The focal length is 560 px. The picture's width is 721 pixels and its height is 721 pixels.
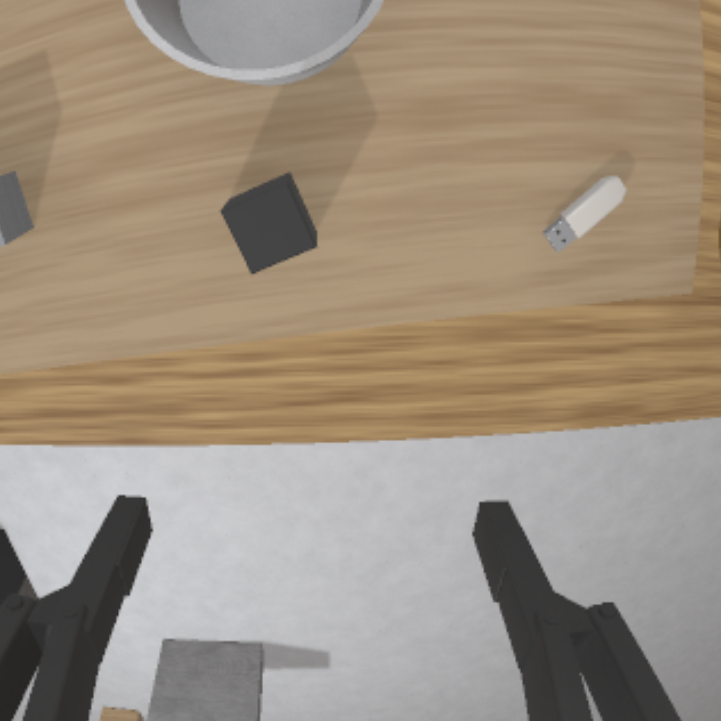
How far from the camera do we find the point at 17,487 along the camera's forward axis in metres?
1.141

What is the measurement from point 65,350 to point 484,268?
0.214 metres

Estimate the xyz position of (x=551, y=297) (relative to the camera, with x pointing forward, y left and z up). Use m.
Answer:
(0.270, -0.096, 0.031)

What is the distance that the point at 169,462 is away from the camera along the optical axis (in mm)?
1136

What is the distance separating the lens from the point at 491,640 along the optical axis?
153.6cm

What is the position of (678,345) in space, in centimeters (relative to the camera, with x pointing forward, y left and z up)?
(29.0, -18.5, 0.9)

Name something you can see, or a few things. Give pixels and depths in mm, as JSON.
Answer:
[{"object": "block", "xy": [270, 222], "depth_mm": 213}, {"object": "plug", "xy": [585, 213], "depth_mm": 242}]

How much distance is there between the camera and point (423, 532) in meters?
1.287

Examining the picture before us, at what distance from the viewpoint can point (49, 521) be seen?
3.919 ft

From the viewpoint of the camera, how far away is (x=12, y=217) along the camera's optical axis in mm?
210

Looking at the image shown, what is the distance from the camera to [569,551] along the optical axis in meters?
1.376

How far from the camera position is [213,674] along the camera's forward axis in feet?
4.371
